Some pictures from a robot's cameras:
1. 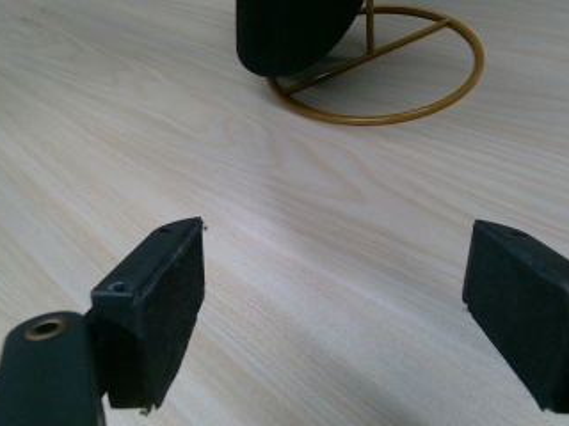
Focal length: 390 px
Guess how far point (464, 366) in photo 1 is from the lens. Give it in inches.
It's roughly 5.8 inches from the lens.

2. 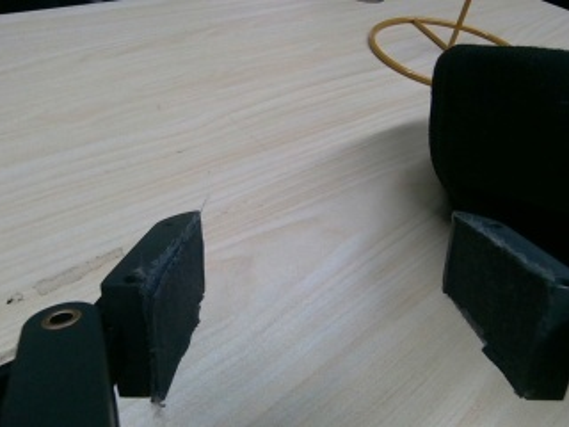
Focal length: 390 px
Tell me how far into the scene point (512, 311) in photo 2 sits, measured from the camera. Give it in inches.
3.0 inches or so.

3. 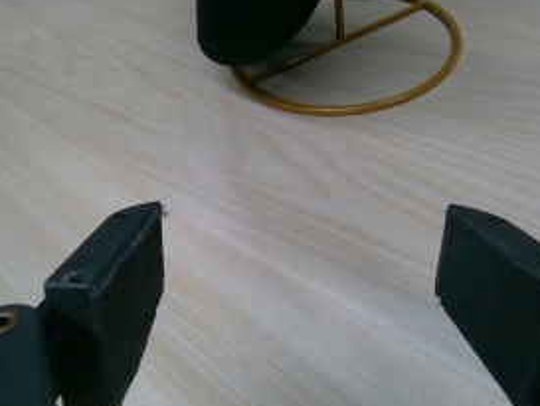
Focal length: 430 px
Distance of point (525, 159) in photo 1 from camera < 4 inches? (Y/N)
N

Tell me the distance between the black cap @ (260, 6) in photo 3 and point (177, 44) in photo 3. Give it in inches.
5.8 inches

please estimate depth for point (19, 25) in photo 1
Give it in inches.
It's 17.7 inches away.

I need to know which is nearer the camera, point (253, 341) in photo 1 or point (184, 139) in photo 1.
Point (253, 341) in photo 1 sits closer.

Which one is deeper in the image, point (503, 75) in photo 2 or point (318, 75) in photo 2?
Point (318, 75) in photo 2 is further away.

